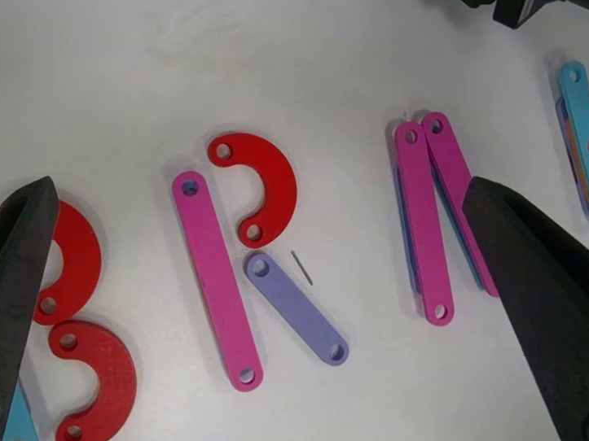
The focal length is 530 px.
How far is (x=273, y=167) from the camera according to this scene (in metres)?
0.313

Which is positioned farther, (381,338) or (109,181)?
(381,338)

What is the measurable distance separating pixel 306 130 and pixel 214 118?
2.28 inches

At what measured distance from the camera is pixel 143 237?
29.0cm

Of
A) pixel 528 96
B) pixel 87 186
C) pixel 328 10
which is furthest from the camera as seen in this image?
pixel 528 96

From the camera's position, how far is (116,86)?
11.19 inches

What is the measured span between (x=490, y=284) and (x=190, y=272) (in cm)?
20.0

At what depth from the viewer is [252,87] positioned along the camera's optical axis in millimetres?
313

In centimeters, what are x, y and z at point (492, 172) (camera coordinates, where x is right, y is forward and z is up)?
(13.2, 37.5, 3.3)

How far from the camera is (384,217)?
34.6cm

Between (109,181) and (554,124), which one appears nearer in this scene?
(109,181)

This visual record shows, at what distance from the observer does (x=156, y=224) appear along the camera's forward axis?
0.959 ft

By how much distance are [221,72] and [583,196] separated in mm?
272

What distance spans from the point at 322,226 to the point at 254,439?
13.5 centimetres

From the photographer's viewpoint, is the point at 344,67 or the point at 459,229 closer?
the point at 344,67

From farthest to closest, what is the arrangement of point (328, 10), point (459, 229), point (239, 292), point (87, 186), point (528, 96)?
point (528, 96), point (459, 229), point (328, 10), point (239, 292), point (87, 186)

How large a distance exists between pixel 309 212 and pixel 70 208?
141 millimetres

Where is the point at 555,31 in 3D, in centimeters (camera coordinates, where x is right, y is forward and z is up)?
(18.2, 39.5, 13.4)

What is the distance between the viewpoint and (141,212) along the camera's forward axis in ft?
0.949

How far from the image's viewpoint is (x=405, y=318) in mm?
352

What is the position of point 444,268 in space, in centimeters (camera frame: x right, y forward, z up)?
(9.4, 34.9, -3.0)

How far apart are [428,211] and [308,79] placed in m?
0.112

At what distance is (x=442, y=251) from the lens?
349 mm
